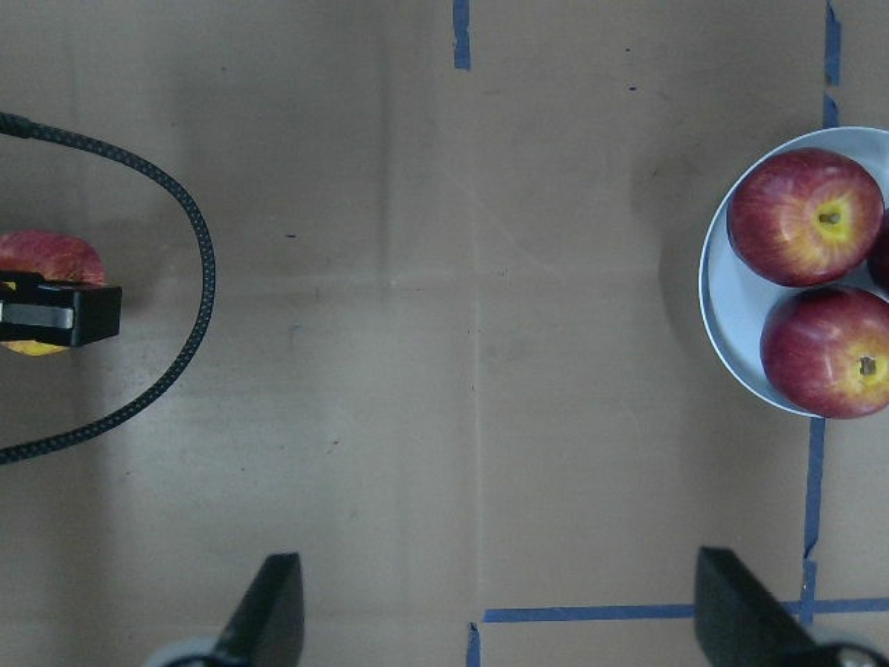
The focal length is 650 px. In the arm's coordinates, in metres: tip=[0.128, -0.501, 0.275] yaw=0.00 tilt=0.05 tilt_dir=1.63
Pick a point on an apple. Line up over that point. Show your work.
Apple: at (803, 216)
Spot straight below the gripper: (468, 395)
Error right in the image ≈ 0.182 m
Error up in the image ≈ 0.105 m
Image right, in the arm's axes = (cos(yaw), sin(yaw)) = (cos(0.00), sin(0.00)) = (1.000, 0.000)
Image up, in the arm's axes = (-sin(yaw), cos(yaw)) = (0.000, 1.000)
Move = error right * image right + error up * image up = 0.182 * (1.000, 0.000) + 0.105 * (0.000, 1.000) = (0.182, 0.105) m
New position = tip + move = (0.128, -0.501) + (0.182, 0.105) = (0.310, -0.396) m
Distance to move = sqrt(0.182^2 + 0.105^2) = 0.210 m
Lined up to begin with (within 0.02 m)? 0.210 >= 0.02, so no
